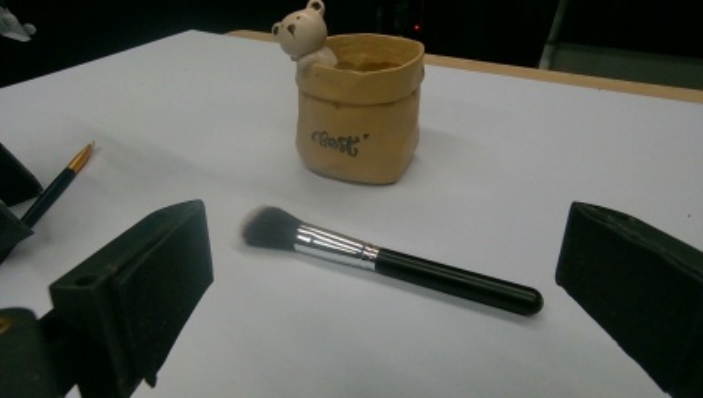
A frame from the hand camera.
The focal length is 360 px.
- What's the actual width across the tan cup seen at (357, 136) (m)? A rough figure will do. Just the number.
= 0.07
